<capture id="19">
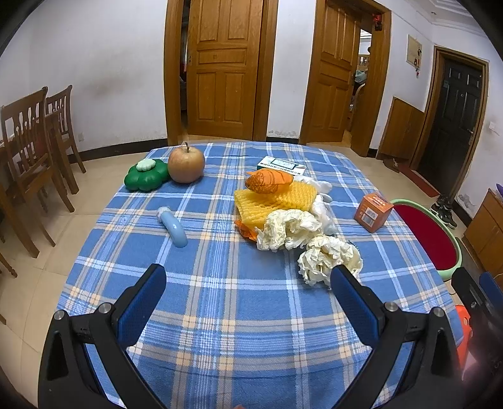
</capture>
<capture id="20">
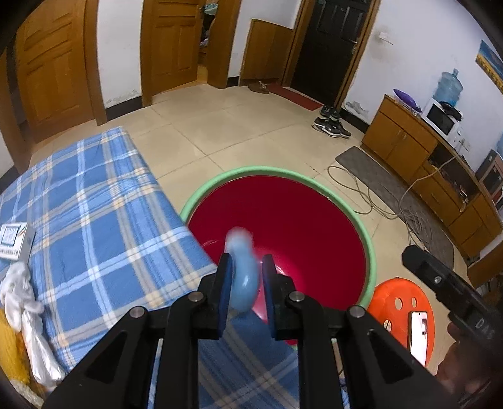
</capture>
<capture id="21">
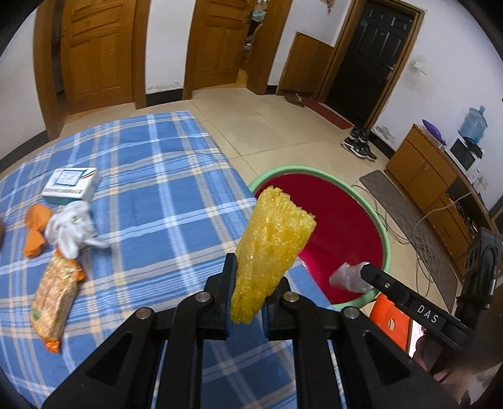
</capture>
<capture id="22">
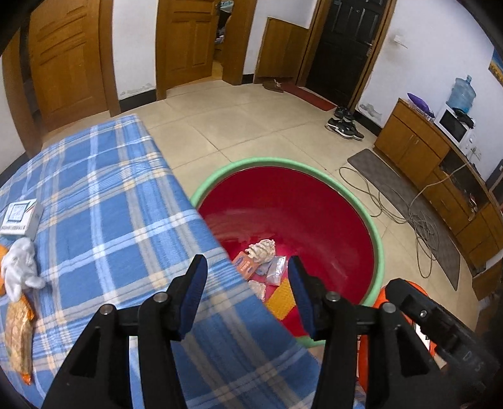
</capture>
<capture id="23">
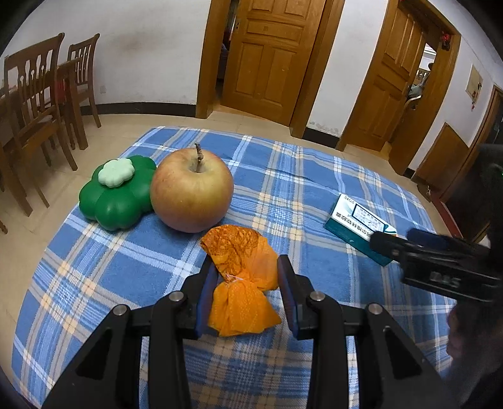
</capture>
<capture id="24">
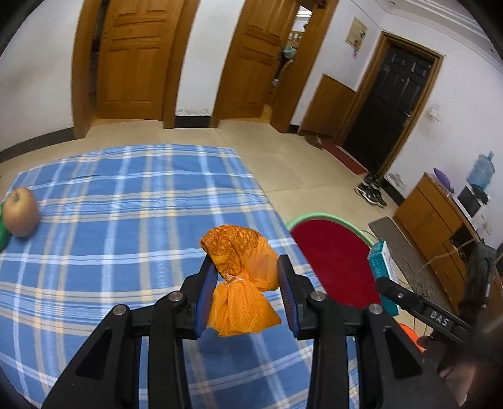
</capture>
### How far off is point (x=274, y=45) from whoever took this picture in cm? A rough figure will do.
171

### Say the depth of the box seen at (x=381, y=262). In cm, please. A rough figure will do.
18

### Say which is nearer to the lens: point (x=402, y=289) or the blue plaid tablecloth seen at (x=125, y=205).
point (x=402, y=289)

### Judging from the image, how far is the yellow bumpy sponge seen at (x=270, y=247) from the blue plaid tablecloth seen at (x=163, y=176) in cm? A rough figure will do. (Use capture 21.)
20

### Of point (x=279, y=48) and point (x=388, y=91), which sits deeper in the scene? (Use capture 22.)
point (x=279, y=48)

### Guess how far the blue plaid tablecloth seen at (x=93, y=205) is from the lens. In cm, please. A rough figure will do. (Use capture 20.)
17

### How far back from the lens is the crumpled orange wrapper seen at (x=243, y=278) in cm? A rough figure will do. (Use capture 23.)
11

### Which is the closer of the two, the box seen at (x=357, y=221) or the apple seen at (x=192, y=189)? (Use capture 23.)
apple

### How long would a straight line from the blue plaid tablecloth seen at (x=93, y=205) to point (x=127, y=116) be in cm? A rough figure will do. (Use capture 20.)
162

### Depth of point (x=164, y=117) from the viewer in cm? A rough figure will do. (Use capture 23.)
157

